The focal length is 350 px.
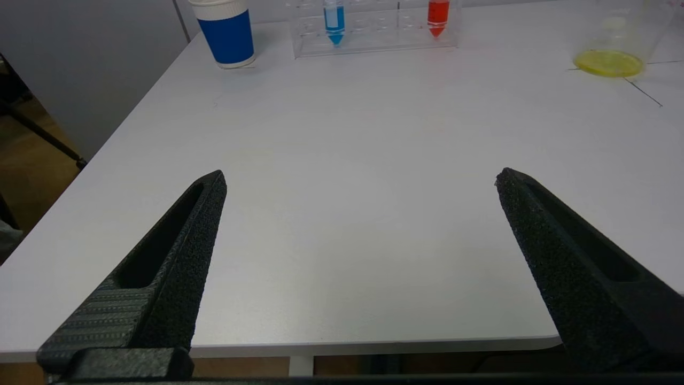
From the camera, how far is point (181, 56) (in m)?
0.569

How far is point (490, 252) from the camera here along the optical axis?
25.5 centimetres

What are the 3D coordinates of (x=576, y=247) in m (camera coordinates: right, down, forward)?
(0.057, 0.014, 0.082)

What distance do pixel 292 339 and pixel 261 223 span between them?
0.107m

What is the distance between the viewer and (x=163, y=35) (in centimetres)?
70.1

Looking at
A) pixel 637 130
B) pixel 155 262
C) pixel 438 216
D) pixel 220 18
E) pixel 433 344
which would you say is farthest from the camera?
pixel 220 18

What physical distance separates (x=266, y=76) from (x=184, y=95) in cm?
11.5

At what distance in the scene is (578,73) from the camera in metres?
0.428

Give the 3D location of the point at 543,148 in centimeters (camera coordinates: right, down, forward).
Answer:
(20.1, -4.1, 33.5)

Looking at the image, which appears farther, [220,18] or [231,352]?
[220,18]

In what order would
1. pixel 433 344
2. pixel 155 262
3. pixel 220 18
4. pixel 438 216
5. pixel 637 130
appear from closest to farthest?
1. pixel 155 262
2. pixel 433 344
3. pixel 438 216
4. pixel 637 130
5. pixel 220 18

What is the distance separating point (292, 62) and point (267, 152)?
0.688 feet

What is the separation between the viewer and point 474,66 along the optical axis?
460mm

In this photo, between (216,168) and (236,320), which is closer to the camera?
(236,320)

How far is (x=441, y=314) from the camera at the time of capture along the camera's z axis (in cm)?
22.5

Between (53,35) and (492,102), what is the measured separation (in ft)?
2.831

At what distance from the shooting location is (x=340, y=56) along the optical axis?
20.21 inches

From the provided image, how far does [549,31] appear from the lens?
519 mm

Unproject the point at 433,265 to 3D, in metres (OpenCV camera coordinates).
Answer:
(0.069, 0.055, 0.252)

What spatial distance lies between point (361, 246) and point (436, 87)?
0.848 ft

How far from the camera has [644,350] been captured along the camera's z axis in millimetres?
61

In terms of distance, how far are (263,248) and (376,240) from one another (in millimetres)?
90
